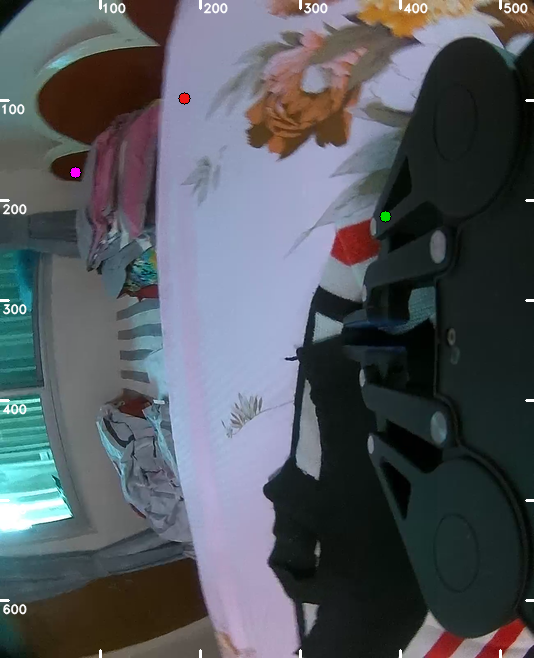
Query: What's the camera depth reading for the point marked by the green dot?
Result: 79mm
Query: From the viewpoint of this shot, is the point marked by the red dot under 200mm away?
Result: no
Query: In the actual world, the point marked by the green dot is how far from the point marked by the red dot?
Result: 368mm
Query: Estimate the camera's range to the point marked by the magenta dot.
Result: 1167mm
